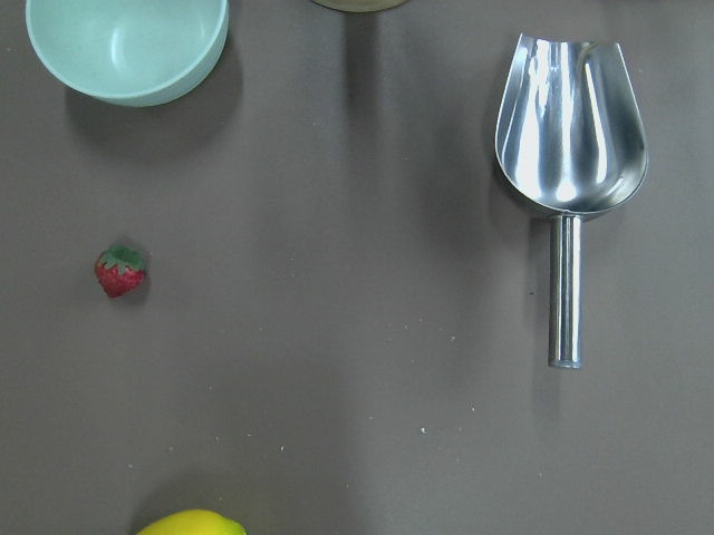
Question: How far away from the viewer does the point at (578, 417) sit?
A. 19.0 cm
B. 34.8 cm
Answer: B.

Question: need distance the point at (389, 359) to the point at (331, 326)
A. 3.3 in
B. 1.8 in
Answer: B.

